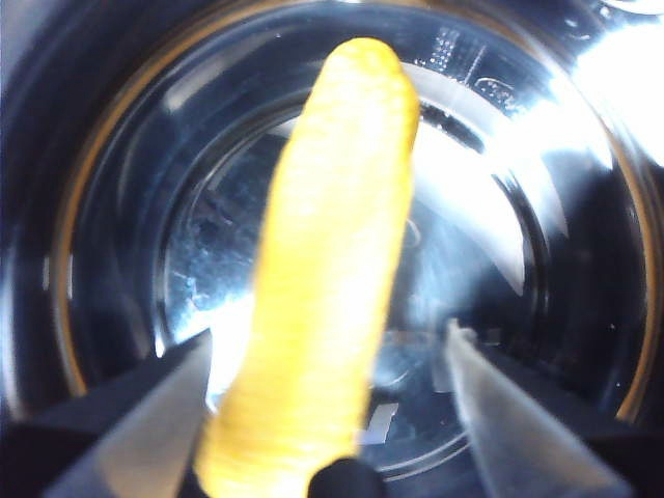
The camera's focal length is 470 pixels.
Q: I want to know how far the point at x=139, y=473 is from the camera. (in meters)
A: 0.092
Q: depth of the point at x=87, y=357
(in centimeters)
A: 14.4
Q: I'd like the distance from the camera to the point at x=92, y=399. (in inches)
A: 3.4
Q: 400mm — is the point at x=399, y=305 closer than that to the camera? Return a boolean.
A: True
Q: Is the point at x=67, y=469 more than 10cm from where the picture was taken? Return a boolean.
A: False
